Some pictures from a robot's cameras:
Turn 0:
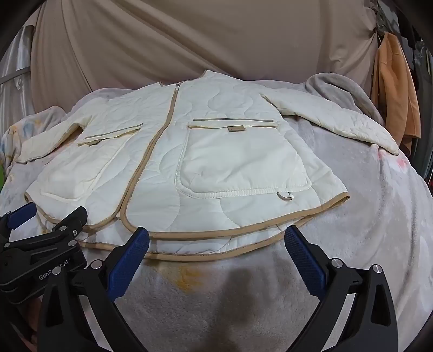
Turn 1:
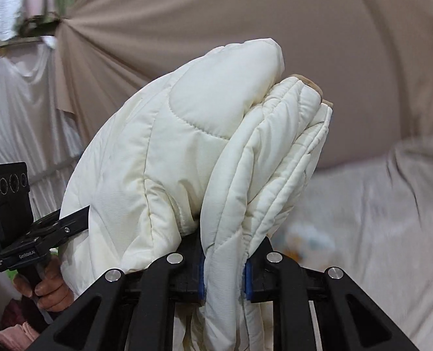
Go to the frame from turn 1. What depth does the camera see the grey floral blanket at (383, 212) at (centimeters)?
35.2 cm
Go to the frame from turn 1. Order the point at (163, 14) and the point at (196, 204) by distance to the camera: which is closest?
The point at (196, 204)
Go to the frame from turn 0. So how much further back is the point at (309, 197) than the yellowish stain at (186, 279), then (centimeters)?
3.9 cm
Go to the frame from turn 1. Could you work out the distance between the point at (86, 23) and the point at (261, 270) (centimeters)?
101.1 cm
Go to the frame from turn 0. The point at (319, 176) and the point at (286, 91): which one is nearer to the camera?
The point at (319, 176)
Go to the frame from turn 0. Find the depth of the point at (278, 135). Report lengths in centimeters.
24.4 cm
